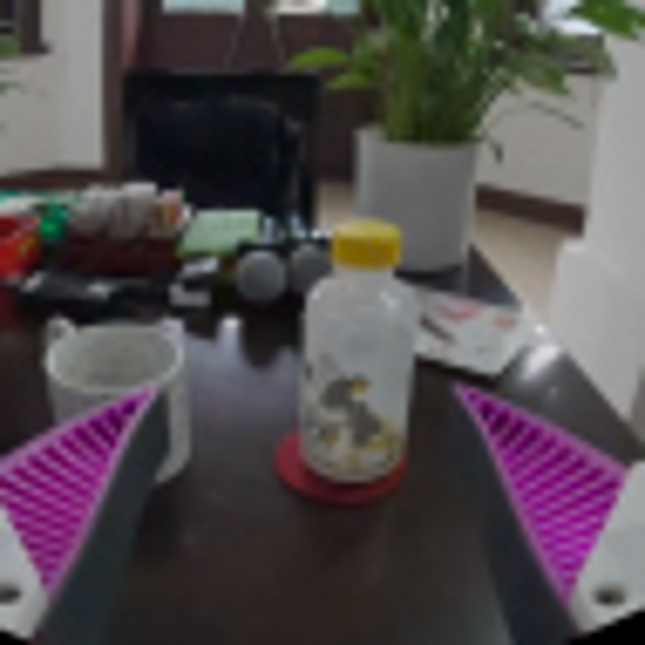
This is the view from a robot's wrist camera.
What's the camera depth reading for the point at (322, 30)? 327.4 cm
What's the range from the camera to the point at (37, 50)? 285.5 cm
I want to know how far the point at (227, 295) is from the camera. 64.3 cm
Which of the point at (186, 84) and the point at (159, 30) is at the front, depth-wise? The point at (186, 84)
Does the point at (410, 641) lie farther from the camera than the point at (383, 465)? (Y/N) N
